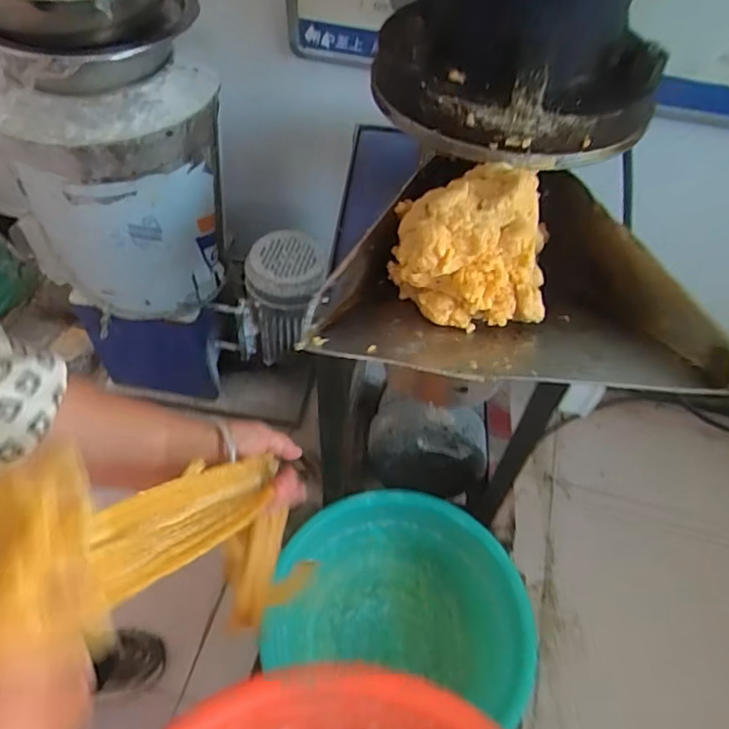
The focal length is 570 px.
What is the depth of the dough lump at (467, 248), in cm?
24.3
